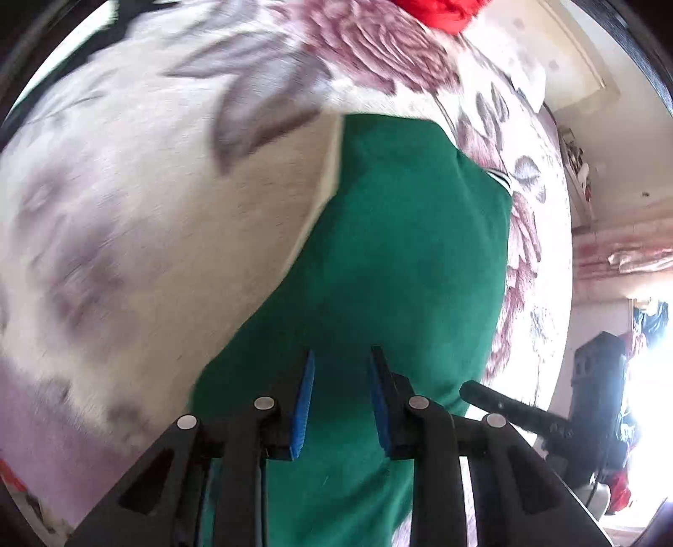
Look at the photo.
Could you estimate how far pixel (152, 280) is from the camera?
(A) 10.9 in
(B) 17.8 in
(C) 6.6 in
C
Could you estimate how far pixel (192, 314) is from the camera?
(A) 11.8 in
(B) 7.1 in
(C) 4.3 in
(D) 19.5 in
B
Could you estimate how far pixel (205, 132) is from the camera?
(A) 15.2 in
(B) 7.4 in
B
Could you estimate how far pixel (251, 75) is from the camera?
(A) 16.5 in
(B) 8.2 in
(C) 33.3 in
B
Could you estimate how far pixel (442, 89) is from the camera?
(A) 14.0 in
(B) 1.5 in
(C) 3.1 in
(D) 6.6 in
A
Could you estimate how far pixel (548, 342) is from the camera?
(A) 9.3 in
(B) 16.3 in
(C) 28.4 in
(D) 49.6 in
B
